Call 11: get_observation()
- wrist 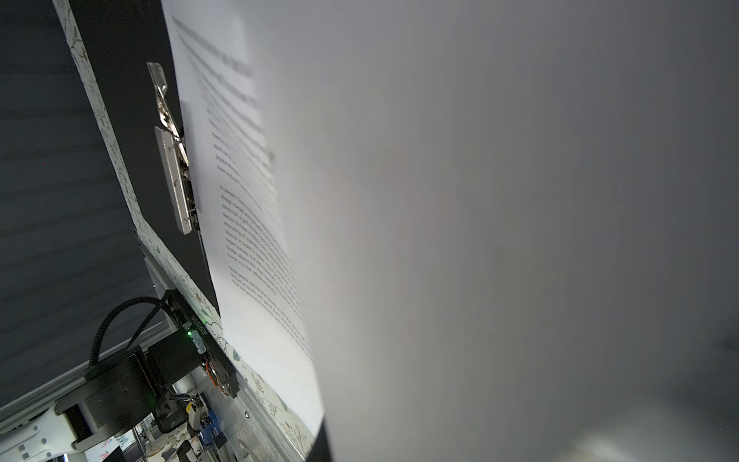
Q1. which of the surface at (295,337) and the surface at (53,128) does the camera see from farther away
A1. The surface at (53,128)

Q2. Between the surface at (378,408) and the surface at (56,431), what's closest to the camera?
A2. The surface at (378,408)

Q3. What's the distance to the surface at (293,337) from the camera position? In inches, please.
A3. 6.9 inches

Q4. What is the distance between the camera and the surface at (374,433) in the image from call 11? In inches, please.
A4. 2.4 inches

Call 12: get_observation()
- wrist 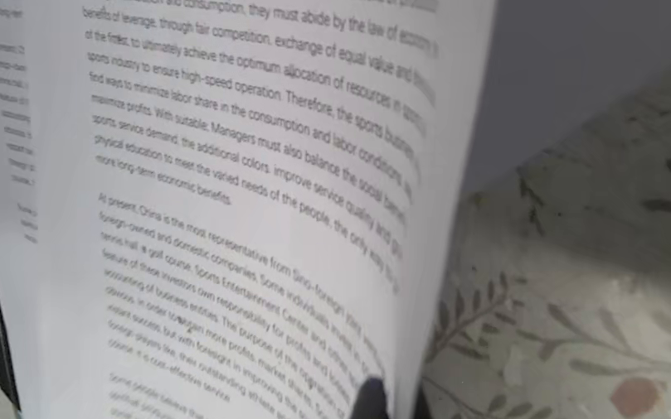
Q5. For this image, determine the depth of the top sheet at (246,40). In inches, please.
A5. 5.5 inches

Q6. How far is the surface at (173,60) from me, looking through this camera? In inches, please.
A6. 6.3 inches

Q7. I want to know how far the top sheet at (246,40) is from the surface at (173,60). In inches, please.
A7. 1.2 inches

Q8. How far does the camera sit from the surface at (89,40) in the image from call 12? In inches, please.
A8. 7.1 inches

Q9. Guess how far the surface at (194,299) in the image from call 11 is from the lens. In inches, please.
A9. 14.5 inches

